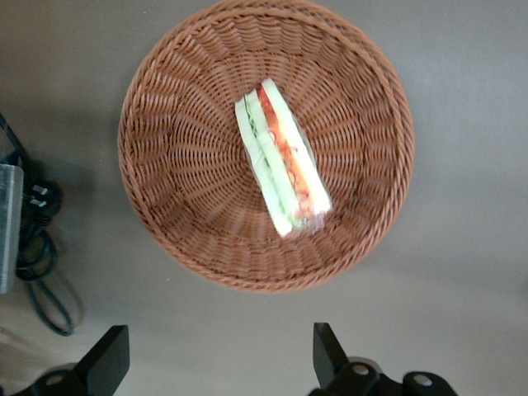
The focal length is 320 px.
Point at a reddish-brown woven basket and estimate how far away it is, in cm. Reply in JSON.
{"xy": [173, 99], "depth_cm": 34.1}
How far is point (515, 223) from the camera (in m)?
0.376
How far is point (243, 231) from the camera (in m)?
0.385
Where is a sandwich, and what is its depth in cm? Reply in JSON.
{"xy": [283, 159], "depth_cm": 27.5}
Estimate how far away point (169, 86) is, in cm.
32.6
